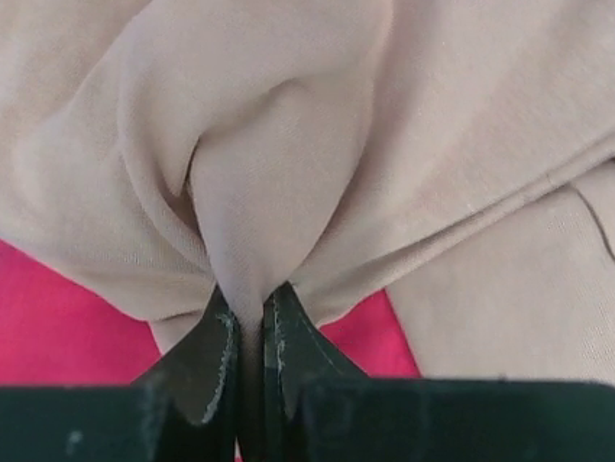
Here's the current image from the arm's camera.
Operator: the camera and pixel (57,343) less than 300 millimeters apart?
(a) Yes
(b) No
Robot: (a) Yes
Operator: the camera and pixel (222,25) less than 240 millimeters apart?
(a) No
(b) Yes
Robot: (b) Yes
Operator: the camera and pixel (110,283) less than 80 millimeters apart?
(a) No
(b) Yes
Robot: (a) No
